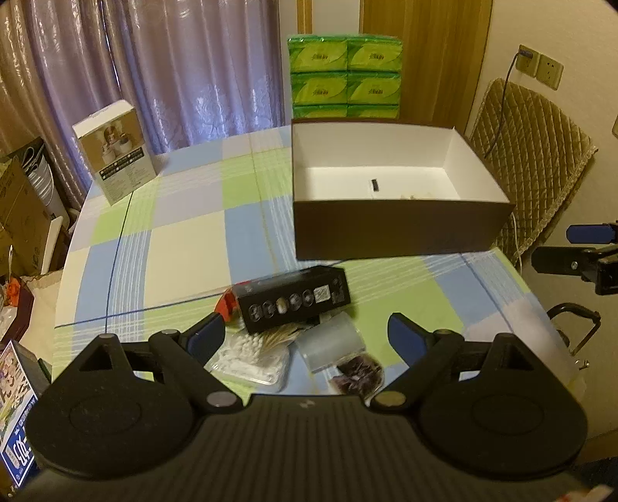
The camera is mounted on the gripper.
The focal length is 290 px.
Operator: Please compare the dark wrapped packet seen at (359, 375) and the brown cardboard box seen at (398, 228) and say which is nearer to the camera.
Robot: the dark wrapped packet
Operator: So how far away from us is the black product carton seen at (296, 303) in this picture?
Robot: 31.3 cm
Operator: From the camera's point of view, is the surface at (433, 368) more than 17 cm away?
Robot: no
